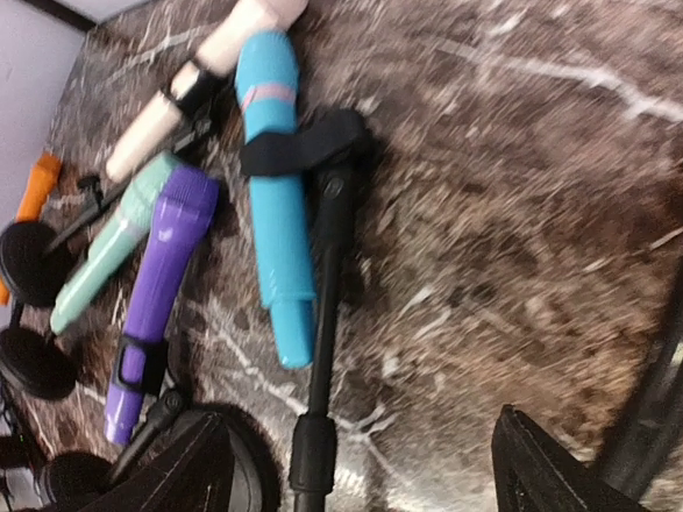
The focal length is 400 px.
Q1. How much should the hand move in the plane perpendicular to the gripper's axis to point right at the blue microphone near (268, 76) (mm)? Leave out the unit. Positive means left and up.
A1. (+64, +75)

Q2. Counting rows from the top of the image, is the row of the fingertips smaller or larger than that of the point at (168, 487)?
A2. smaller

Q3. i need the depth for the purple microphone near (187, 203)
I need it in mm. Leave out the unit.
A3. 265

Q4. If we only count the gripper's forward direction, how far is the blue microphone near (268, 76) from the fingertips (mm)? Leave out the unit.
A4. 208

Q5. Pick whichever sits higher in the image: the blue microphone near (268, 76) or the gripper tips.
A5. the blue microphone near (268, 76)

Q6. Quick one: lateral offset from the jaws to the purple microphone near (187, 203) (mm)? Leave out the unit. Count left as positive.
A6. +124

